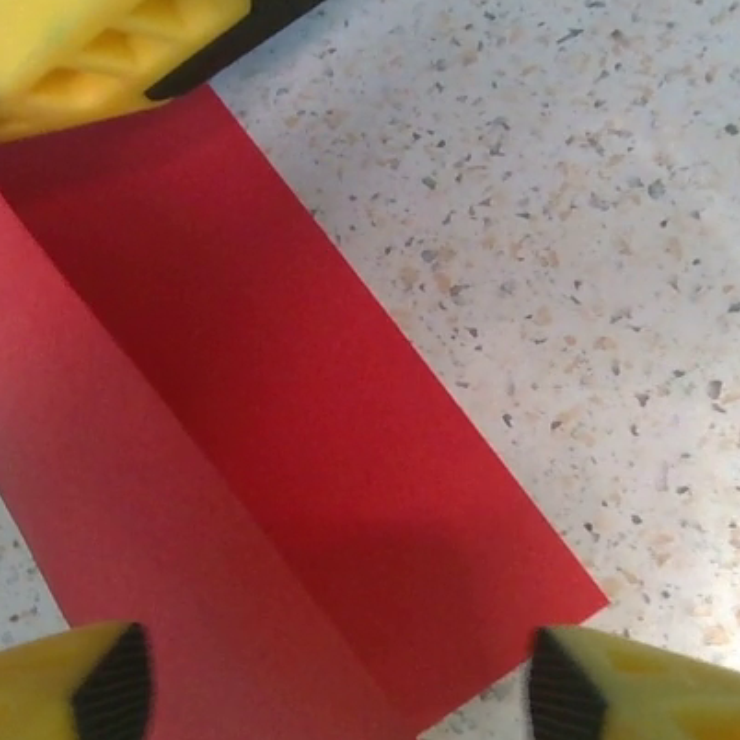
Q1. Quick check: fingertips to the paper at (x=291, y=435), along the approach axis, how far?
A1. 0.062 meters.

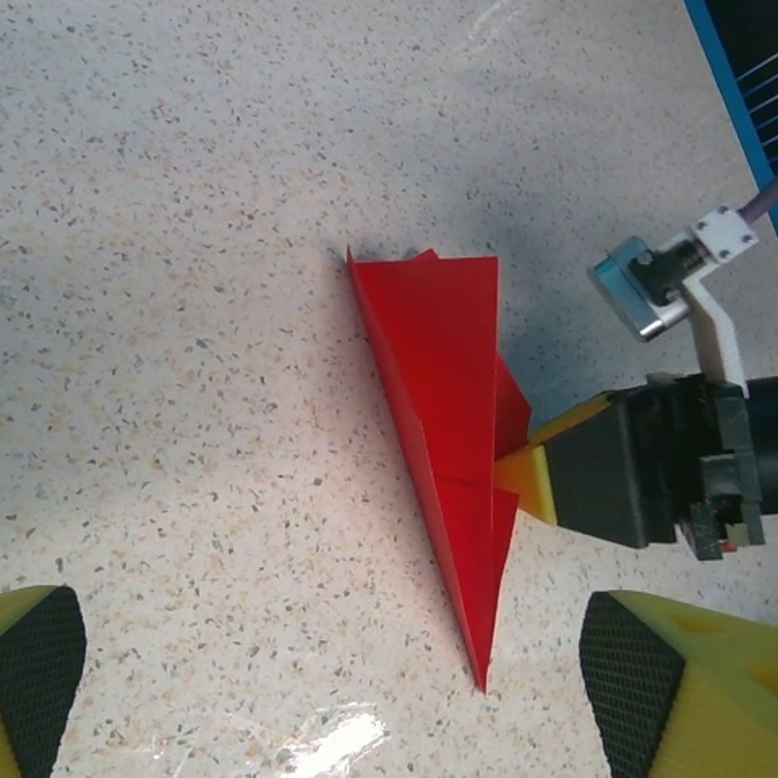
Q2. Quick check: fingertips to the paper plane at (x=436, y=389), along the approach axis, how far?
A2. 0.170 meters.

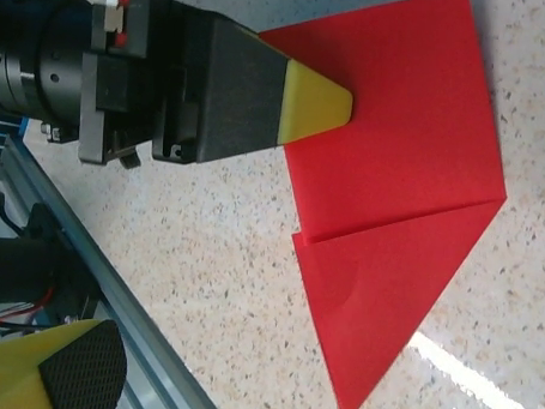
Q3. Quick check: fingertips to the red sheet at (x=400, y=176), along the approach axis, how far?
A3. 0.123 meters.

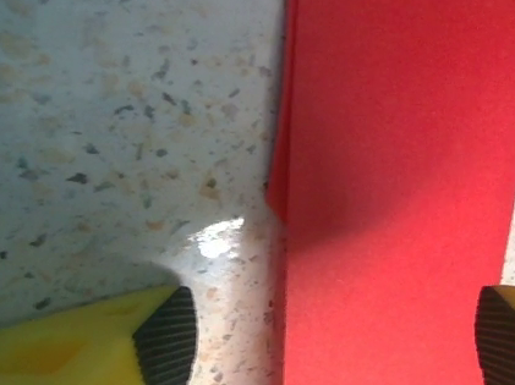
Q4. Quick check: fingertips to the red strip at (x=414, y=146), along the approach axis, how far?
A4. 0.039 meters.

